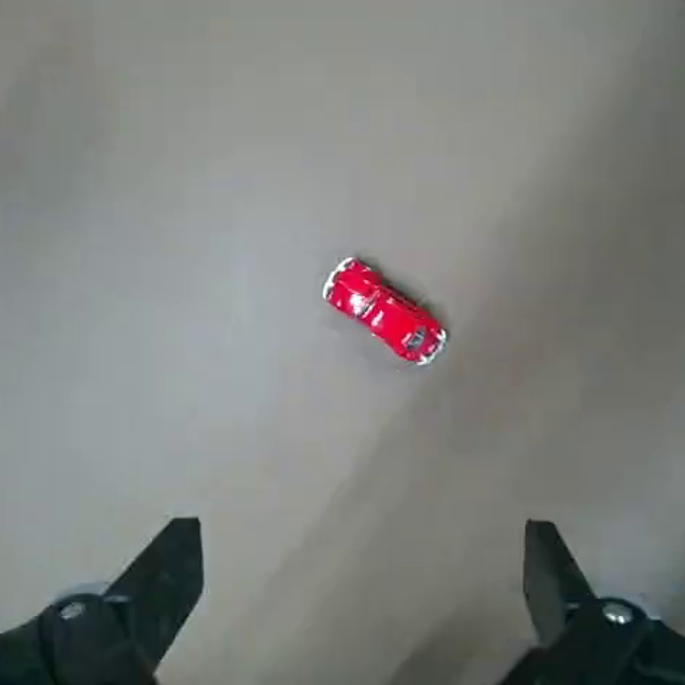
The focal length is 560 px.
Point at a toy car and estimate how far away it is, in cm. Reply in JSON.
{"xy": [387, 310], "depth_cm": 47.2}
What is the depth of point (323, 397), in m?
0.518
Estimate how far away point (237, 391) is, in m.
0.518
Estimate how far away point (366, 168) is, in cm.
48.0
